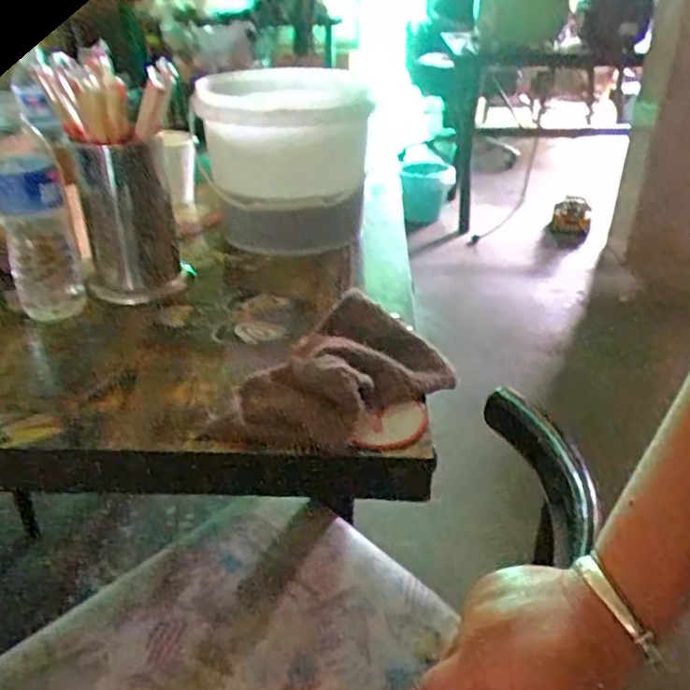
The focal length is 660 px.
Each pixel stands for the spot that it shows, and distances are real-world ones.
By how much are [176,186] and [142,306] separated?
1.084ft

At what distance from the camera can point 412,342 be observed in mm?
639

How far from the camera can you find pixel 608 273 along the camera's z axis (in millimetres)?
2725

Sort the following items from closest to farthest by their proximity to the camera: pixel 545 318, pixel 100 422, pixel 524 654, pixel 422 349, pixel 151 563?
pixel 524 654, pixel 100 422, pixel 422 349, pixel 151 563, pixel 545 318

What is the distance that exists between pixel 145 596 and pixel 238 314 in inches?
13.32

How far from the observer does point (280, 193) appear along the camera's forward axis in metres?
0.798

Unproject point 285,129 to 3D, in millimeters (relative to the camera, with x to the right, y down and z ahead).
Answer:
(-68, -247, 756)

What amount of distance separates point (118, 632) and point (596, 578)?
1.829 ft

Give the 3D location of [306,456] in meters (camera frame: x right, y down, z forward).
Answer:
(-0.031, 0.090, 0.532)

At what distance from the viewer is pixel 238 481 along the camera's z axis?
54.4cm

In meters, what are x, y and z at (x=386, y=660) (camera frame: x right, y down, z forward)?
(0.043, 0.329, 0.686)

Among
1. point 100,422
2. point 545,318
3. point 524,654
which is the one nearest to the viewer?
point 524,654

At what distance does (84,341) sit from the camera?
0.671 m

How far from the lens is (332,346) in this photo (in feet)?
1.900

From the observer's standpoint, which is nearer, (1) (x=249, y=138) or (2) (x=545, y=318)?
(1) (x=249, y=138)

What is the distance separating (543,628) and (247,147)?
0.631 m

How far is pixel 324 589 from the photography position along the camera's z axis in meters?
0.756

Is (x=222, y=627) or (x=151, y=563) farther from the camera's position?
(x=151, y=563)

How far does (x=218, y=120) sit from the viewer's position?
2.539 ft

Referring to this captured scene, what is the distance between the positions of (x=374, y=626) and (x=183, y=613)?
0.210 m

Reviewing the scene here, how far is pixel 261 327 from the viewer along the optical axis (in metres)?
0.701

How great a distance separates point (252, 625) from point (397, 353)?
1.132ft

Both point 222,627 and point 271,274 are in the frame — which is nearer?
point 222,627
